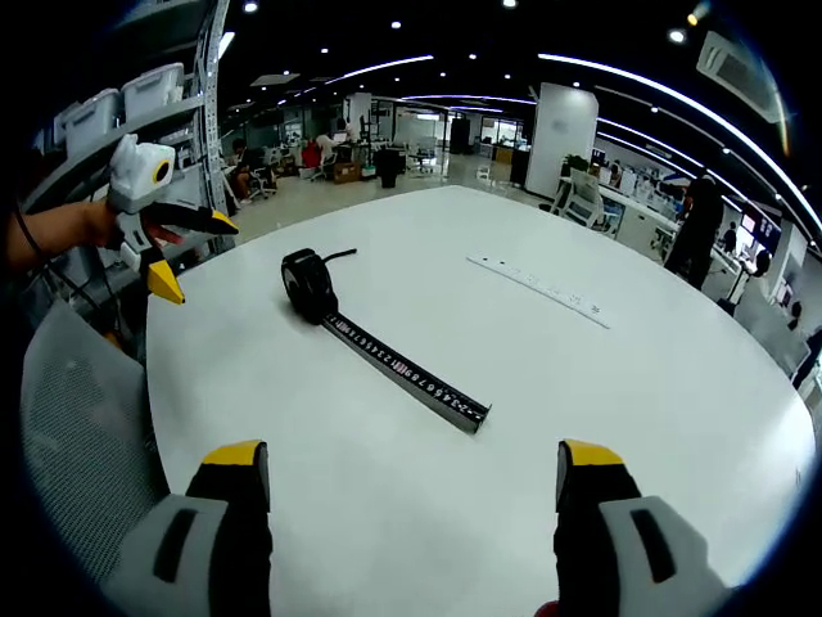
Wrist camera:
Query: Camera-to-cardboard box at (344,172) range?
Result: 166.4 in.
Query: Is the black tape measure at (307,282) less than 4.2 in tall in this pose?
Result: Yes.
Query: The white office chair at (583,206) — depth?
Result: 87.6 in.
